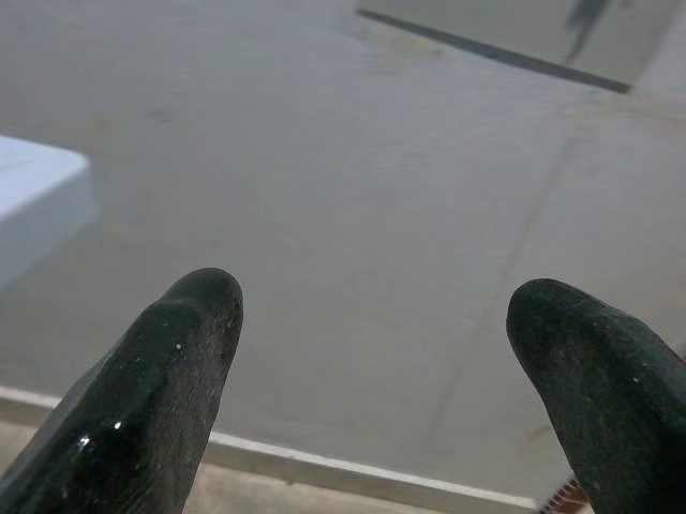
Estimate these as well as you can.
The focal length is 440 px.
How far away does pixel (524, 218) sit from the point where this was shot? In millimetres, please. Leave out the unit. 537
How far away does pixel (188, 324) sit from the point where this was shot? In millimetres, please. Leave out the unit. 71
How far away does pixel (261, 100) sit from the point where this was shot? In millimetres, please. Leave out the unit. 480
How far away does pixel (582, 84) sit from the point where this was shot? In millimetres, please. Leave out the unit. 454
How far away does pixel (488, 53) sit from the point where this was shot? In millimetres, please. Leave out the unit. 444
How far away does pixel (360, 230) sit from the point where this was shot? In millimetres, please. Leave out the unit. 556
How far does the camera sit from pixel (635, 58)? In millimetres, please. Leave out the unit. 439
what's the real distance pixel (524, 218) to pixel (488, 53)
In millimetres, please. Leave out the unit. 202
